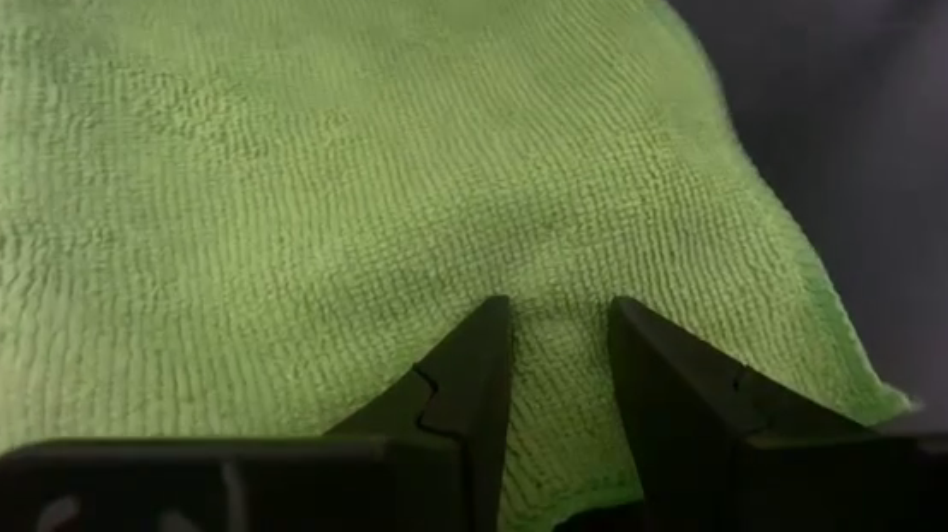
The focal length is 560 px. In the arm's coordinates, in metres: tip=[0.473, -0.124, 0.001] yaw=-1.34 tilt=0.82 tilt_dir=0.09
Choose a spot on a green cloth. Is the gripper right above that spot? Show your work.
Green cloth: at (348, 122)
Going straight down, the gripper lands at: (561, 326)
Error right in the image ≈ -0.047 m
Error up in the image ≈ 0.045 m
Image right, in the arm's axes = (cos(yaw), sin(yaw)) = (cos(-1.34), sin(-1.34)) = (0.229, -0.973)
Image up, in the arm's axes = (-sin(yaw), cos(yaw)) = (0.973, 0.229)
Move = error right × image right + error up × image up = -0.047 × (0.229, -0.973) + 0.045 × (0.973, 0.229) = (0.033, 0.056) m
Target = tip + move = (0.473, -0.124) + (0.033, 0.056) = (0.506, -0.068) m
Distance to move = √(0.033² + 0.056²) = 0.065 m
Lined up (within 0.02 m)? 0.065 ≥ 0.02, so no
